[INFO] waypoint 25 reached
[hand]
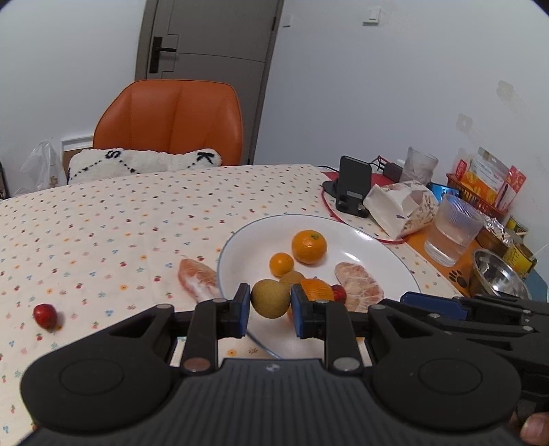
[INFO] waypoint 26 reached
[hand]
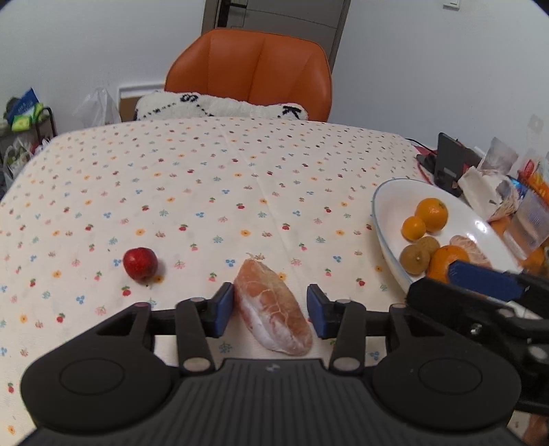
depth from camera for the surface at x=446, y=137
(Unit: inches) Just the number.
14.6

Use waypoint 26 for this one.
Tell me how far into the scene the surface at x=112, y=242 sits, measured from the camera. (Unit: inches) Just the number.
7.0

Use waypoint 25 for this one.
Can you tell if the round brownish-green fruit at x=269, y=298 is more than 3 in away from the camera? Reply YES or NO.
YES.

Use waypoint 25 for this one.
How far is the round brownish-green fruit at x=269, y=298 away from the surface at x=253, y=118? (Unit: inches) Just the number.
70.6

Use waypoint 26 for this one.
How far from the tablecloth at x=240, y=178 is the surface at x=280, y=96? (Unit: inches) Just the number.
19.8

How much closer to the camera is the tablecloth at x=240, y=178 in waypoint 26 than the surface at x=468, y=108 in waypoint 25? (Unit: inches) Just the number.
12.0

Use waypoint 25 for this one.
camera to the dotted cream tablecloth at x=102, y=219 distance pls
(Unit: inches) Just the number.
11.6

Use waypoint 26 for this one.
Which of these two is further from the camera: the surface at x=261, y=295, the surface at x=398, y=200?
surface at x=398, y=200

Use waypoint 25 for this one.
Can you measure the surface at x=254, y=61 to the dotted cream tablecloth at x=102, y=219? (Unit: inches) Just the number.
63.6

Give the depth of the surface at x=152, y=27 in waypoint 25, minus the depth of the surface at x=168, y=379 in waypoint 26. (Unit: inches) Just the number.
37.7

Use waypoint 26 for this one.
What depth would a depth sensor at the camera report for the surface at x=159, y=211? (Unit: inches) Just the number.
8.3

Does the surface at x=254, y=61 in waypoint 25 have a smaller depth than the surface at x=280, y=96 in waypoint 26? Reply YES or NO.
NO.

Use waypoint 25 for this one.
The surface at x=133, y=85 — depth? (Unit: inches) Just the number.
24.9

